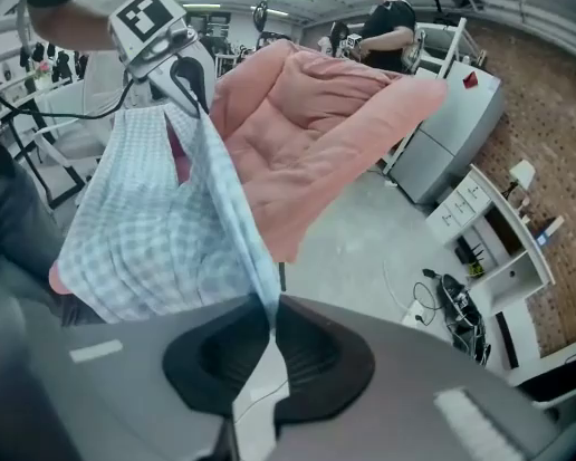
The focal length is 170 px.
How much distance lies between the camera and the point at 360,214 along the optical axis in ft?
4.22

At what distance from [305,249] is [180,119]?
2.771 ft

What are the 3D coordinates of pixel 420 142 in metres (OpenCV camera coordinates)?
(1.440, -0.900, 1.406)

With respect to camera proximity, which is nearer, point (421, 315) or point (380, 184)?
point (421, 315)

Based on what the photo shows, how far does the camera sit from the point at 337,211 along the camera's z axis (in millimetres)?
1236

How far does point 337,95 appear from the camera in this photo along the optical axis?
31.8 centimetres

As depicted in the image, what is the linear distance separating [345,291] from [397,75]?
915 millimetres

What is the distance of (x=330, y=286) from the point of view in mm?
868

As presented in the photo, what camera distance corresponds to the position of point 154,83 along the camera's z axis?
131 millimetres

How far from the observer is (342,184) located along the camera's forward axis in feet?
0.66

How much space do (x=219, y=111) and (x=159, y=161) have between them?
0.988 ft

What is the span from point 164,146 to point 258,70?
1.332 ft

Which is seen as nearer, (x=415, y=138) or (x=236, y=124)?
(x=236, y=124)

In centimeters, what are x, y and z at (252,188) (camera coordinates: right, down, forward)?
(-5.1, -6.2, 23.6)

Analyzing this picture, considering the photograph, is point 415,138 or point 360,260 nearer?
point 360,260

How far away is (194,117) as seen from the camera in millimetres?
195

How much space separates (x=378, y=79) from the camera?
26.1 cm

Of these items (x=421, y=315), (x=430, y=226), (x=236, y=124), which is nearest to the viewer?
(x=236, y=124)

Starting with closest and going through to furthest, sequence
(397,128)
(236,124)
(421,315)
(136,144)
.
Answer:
(397,128), (136,144), (236,124), (421,315)

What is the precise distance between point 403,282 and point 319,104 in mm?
1159

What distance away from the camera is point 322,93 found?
33.7cm

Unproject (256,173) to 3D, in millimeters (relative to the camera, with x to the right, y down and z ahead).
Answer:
(-92, -165, 465)

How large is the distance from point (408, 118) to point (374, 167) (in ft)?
6.84
